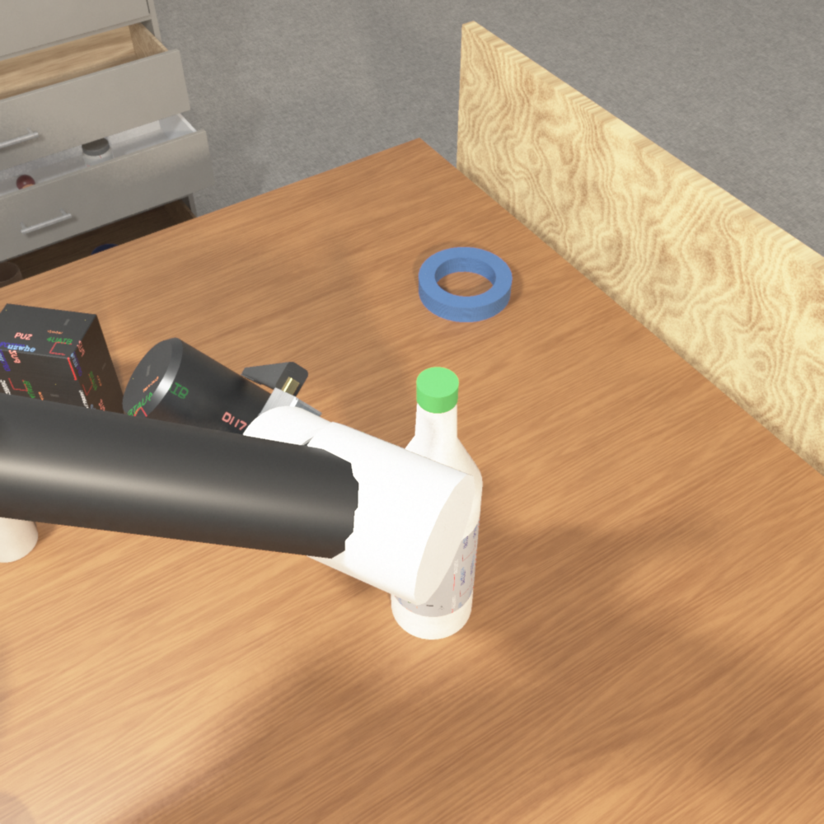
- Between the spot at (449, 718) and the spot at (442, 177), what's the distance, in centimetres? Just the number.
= 80.7
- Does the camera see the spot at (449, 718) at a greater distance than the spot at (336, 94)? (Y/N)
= N
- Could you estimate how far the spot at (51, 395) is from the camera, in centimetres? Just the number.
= 93.7
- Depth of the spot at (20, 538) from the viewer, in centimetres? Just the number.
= 91.8
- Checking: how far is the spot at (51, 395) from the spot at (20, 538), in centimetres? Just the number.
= 14.1
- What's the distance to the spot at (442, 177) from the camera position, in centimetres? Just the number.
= 136.5
